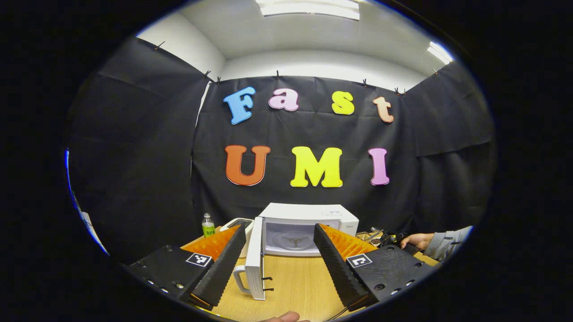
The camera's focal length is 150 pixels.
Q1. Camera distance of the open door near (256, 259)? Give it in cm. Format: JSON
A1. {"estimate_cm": 22.6}

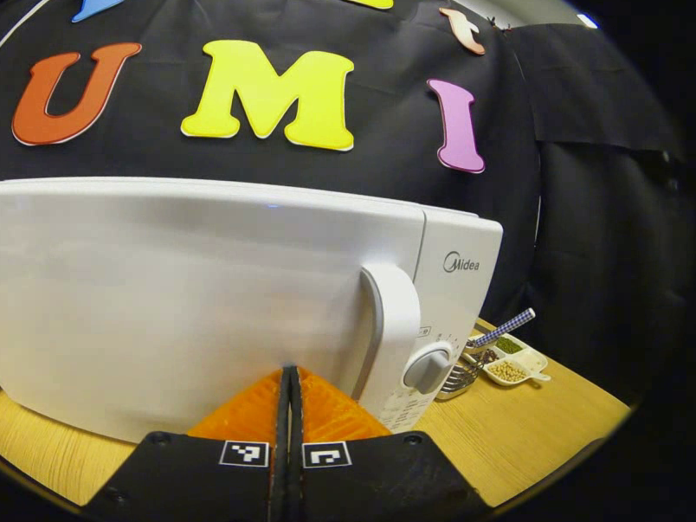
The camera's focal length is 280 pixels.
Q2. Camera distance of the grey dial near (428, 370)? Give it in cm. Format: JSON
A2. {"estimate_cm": 16.4}

